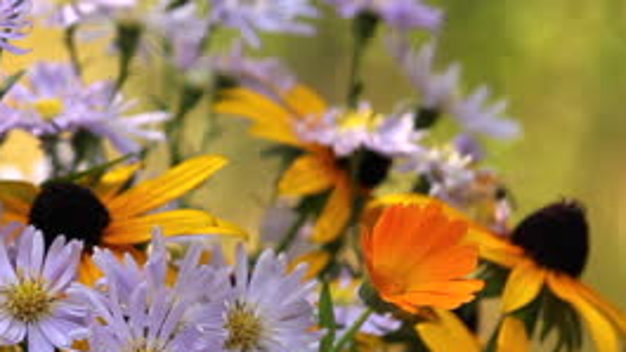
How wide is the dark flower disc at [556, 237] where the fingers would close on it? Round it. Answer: 2 cm
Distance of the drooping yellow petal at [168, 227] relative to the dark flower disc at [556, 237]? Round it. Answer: 10 cm
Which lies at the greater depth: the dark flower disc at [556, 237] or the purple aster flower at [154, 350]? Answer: The dark flower disc
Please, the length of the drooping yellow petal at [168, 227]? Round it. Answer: 3 cm
